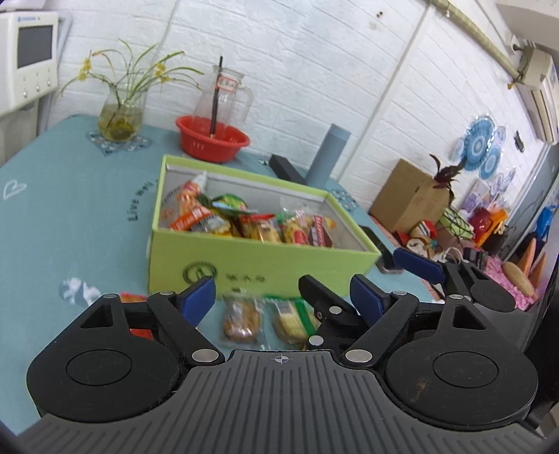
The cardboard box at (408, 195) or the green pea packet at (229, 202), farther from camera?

the cardboard box

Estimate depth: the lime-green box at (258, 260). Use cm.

25.9 centimetres

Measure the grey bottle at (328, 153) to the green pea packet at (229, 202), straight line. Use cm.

41.6 centimetres

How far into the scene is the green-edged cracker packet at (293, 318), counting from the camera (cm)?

27.8 centimetres

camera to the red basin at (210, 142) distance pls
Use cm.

51.0 centimetres

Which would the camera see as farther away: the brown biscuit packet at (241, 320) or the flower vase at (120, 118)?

the flower vase

